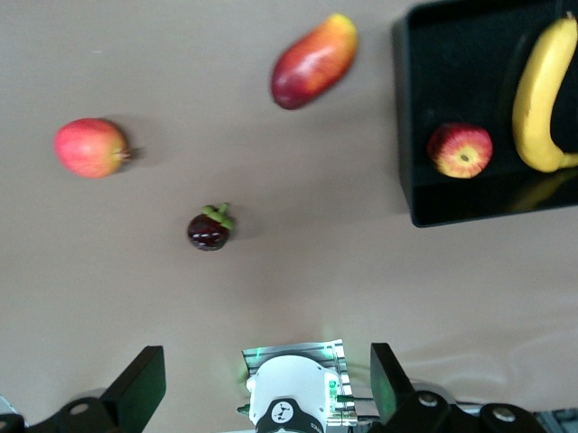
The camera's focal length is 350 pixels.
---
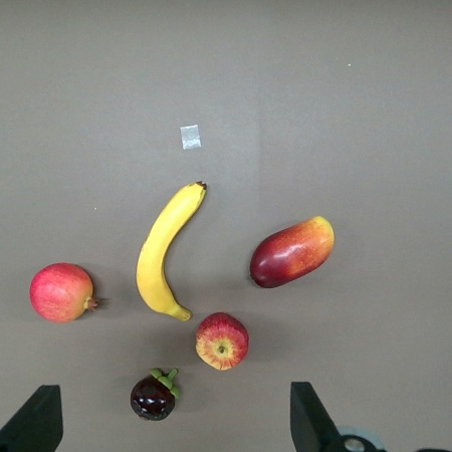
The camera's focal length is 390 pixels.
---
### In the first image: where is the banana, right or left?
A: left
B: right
B

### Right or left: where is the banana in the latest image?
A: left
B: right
A

